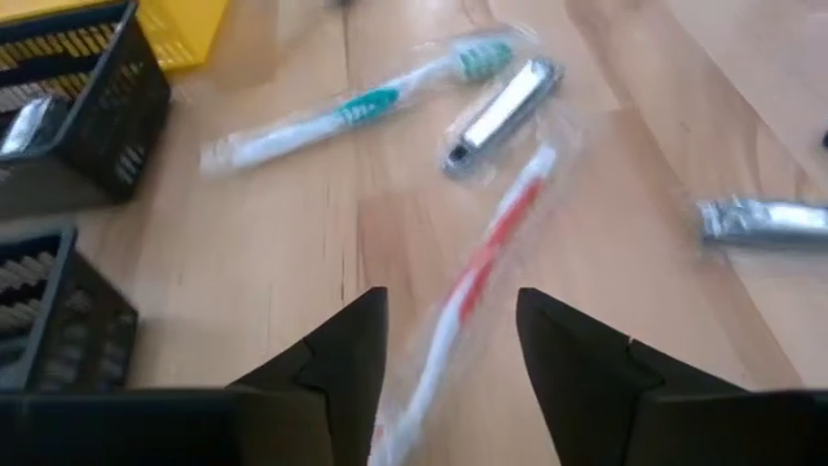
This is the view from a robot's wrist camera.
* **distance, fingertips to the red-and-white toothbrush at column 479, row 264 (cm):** 6
